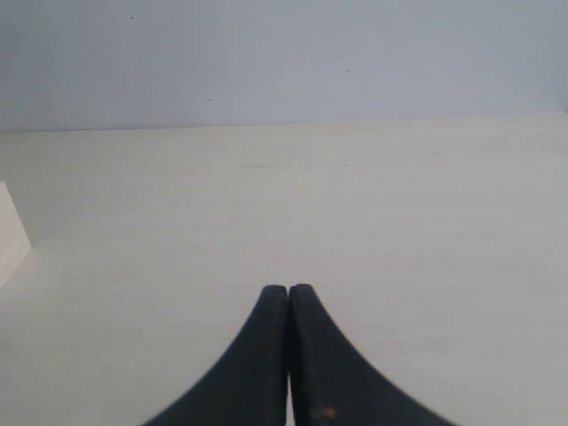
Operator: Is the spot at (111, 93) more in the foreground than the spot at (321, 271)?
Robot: no
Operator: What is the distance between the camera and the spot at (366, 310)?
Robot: 35.8 cm
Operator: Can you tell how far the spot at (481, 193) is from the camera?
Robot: 50.4 cm
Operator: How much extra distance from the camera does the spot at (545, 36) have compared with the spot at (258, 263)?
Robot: 21.1 cm
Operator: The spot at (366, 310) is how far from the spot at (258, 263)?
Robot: 11.0 cm
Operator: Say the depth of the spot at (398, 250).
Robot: 42.0 cm
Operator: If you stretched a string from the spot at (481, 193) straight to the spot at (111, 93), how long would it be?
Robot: 54.1 cm
